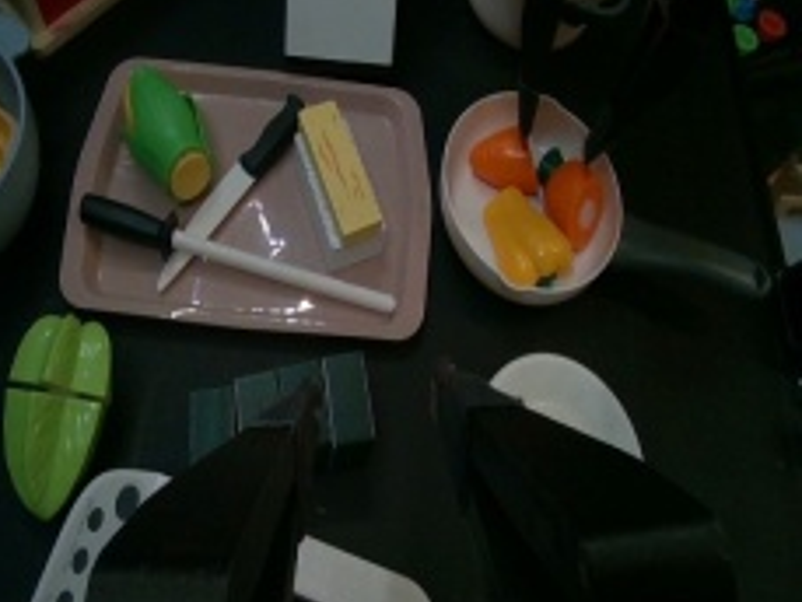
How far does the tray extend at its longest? approx. 8.5 in
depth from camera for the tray approx. 12.5 in
